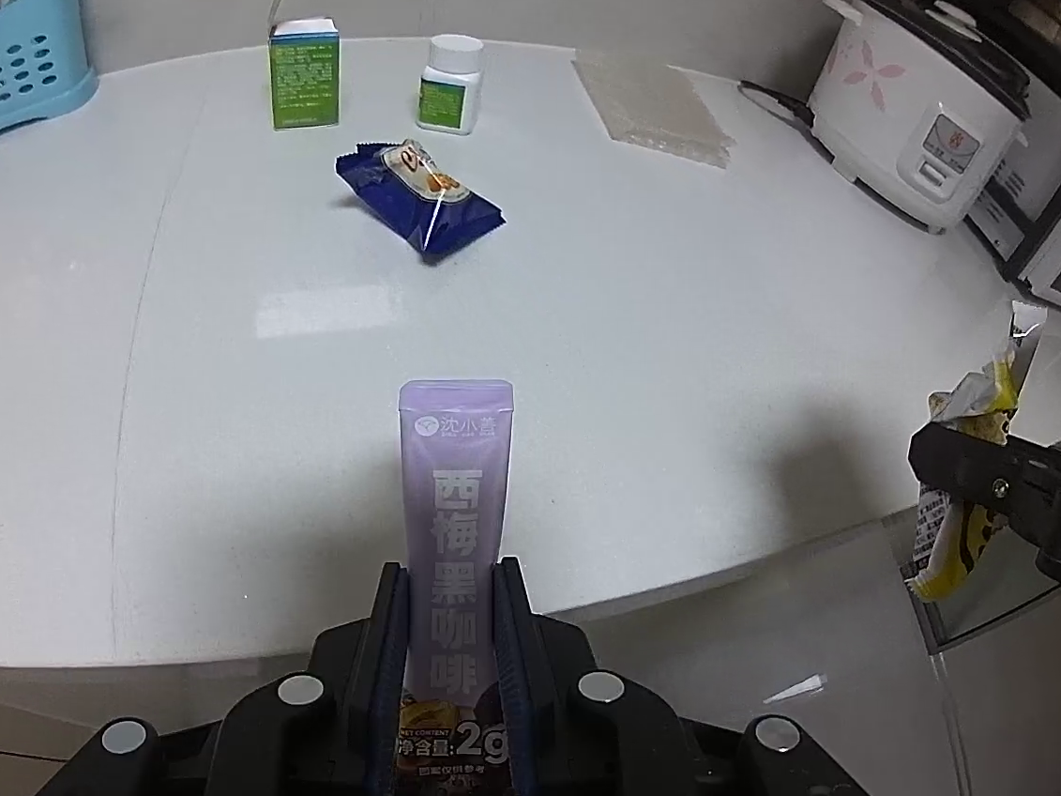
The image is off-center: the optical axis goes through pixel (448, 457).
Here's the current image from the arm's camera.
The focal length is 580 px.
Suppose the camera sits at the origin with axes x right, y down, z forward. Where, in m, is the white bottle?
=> (0.005, -0.249, 0.323)
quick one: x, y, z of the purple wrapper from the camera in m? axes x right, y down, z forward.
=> (0.002, -0.005, 0.133)
